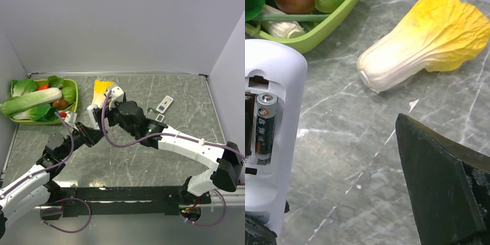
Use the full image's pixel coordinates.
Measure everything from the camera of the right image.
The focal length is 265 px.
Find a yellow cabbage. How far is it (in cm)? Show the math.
Location: (433, 35)
Opposite edges: (381, 91), (471, 5)
Size in pixels = sqrt((471 - 381)^2 + (91 - 5)^2) = 124 px
Physical size ≈ 18.9 cm
Depth = focal length * physical size / size in pixels = 265 * 18.9 / 124 = 40.4 cm
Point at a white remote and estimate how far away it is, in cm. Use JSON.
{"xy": [265, 65], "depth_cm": 12.8}
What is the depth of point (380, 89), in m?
0.420
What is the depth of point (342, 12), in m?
0.455
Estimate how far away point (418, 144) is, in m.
0.113
